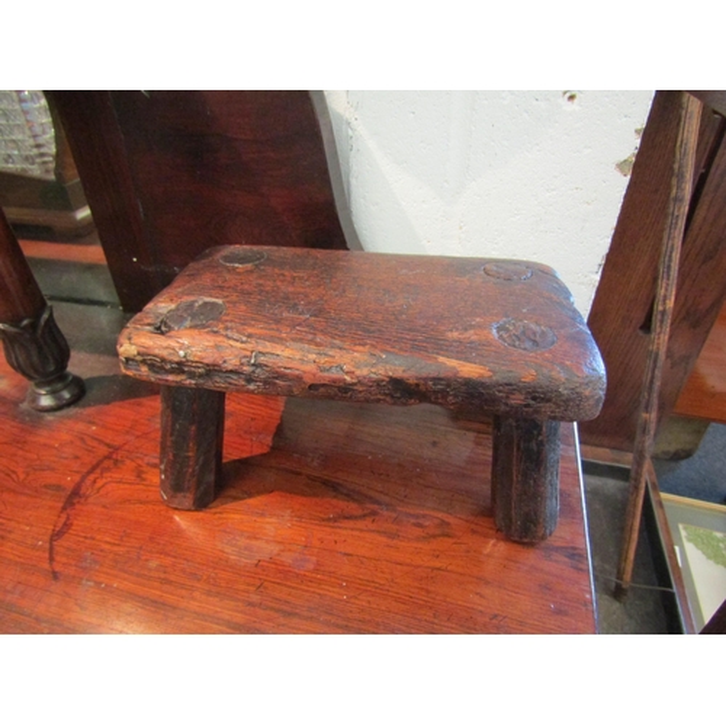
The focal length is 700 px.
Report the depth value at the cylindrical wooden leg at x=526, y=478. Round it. 0.43m.
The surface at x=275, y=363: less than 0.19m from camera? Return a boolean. False
